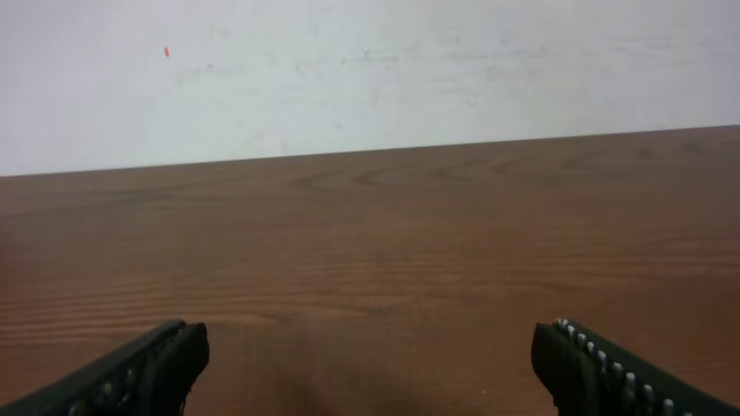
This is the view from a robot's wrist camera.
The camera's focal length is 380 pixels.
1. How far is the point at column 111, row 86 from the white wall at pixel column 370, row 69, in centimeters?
Just about 36.2 centimeters.
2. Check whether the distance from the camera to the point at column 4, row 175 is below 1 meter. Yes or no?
Yes.
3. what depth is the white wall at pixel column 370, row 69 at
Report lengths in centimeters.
Estimated at 54.8 centimeters.
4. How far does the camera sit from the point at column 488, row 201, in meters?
0.474 meters, roughly.
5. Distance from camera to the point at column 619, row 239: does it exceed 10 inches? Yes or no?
Yes.
